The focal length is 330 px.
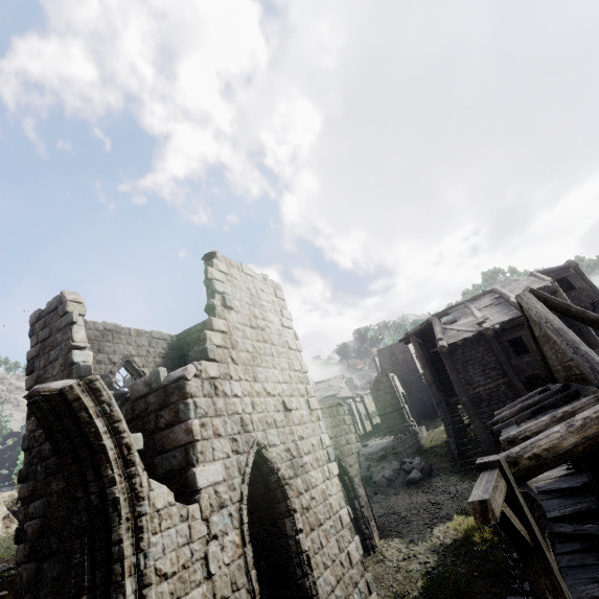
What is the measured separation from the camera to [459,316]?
2306 cm

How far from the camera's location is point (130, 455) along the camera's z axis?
5092 millimetres

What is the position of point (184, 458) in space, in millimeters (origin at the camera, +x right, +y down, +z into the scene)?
(-2202, 3035, 6453)

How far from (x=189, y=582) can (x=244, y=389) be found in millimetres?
3851

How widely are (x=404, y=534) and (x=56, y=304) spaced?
15388 mm

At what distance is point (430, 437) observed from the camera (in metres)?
32.8

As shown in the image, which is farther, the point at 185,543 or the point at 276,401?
the point at 276,401

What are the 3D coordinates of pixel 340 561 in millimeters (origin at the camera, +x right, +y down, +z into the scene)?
(1040, 6816, 8988)

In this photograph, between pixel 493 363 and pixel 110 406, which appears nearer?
pixel 110 406

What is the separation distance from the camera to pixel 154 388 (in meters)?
7.26

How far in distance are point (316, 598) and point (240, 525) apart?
2.79 meters

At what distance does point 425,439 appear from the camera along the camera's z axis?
3140cm

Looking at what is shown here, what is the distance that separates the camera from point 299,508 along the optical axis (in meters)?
8.44

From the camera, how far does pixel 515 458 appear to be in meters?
5.29

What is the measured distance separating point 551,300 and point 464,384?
9.39 metres

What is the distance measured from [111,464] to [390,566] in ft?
38.8

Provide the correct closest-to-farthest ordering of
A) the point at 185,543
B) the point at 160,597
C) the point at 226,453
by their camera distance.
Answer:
the point at 160,597 → the point at 185,543 → the point at 226,453

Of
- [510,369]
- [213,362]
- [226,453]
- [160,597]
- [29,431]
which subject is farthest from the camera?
[510,369]

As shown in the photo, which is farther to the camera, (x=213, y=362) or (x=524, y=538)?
(x=213, y=362)

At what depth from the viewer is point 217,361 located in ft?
26.6

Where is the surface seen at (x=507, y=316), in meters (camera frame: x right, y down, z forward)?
(11.60, 0.96, 19.02)

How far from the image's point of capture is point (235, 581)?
19.7 feet

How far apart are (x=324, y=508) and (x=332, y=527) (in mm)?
523
